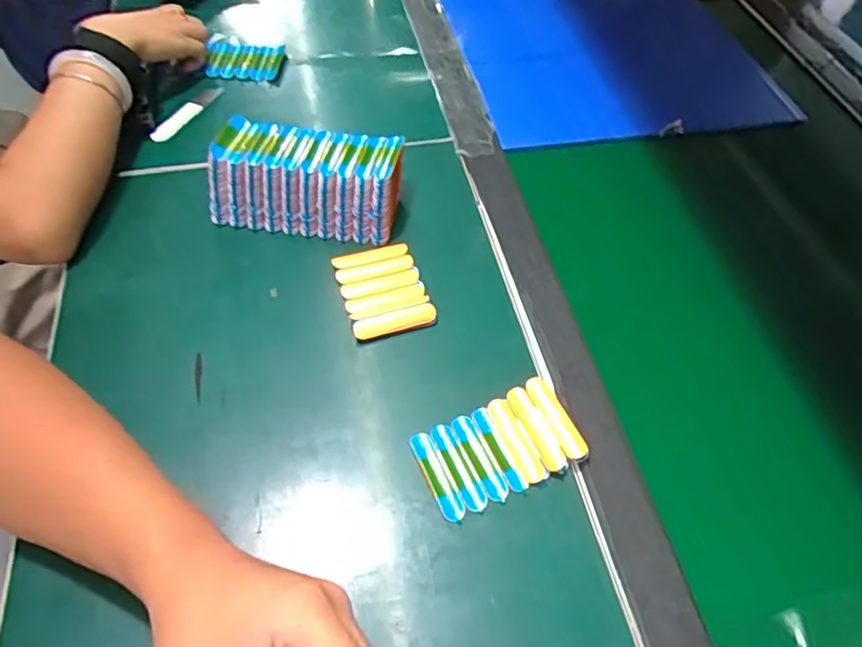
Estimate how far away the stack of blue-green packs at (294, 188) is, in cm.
52.2
